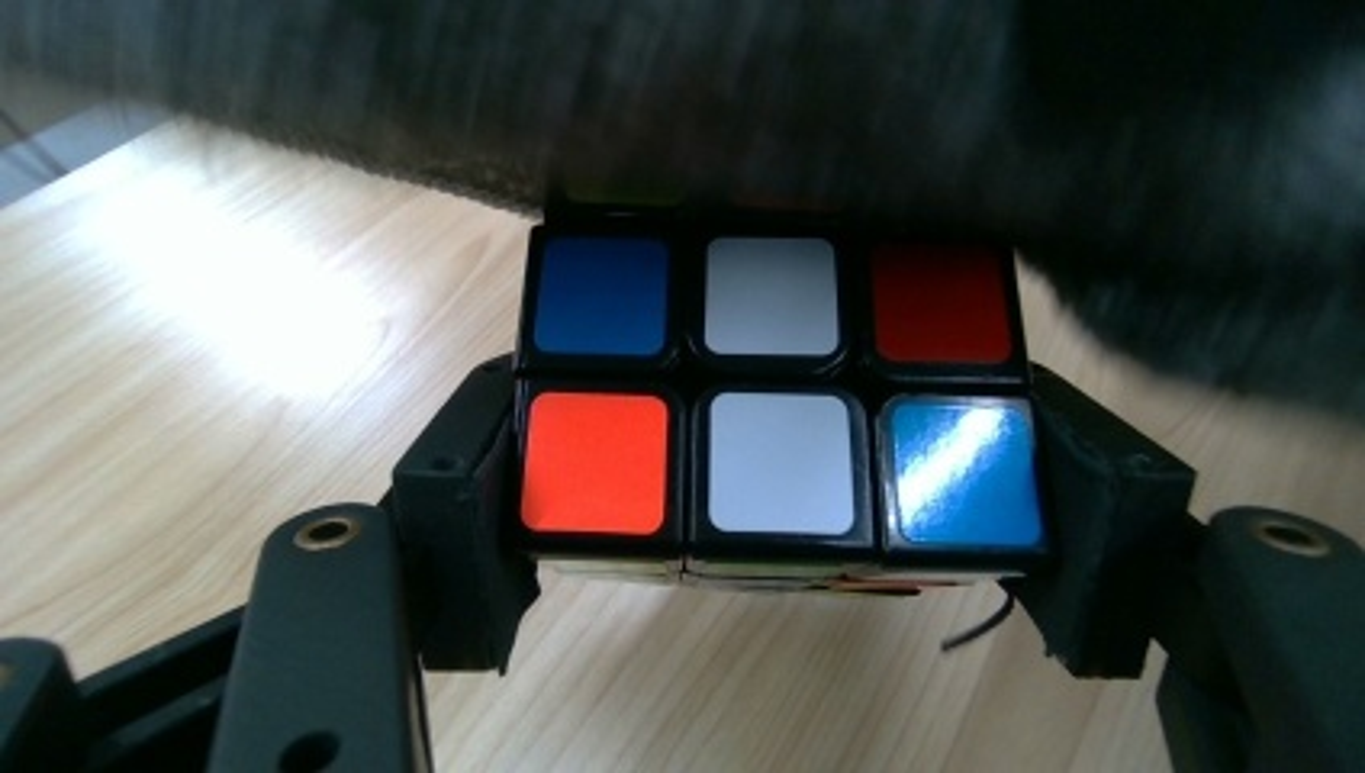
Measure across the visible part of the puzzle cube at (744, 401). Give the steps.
Real size ≈ 6.0 cm
Endpoints: (521, 393), (1029, 412)
Apparent size = √((1029 − 521)² + (412 − 393)²) = 508 px
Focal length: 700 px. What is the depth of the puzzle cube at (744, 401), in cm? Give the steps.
Depth = focal length × real size / apparent size = 700 × 6.0 / 508 = 8.3 cm
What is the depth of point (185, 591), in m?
0.185
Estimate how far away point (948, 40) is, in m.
0.069
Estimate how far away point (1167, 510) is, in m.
0.069
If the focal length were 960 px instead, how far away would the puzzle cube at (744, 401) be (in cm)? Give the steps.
Depth = focal length × real size / apparent size = 960 × 6.0 / 508 = 11.3 cm
